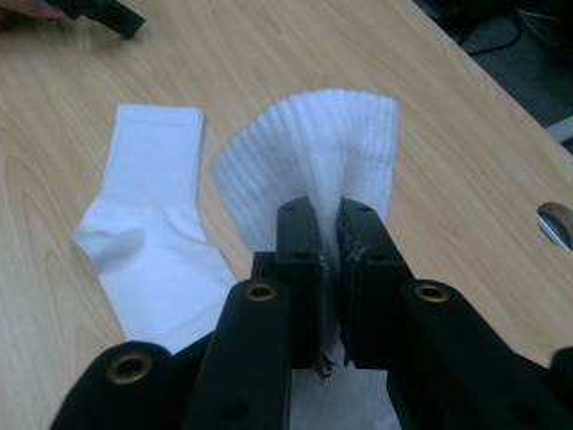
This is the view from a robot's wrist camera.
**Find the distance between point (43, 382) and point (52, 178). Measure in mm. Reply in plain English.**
The straight-line distance between point (43, 382) and point (52, 178) is 145 mm.

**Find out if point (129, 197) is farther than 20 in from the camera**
No

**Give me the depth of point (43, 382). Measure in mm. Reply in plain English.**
Point (43, 382) lies at roughly 231 mm from the camera.

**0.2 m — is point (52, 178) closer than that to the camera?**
No

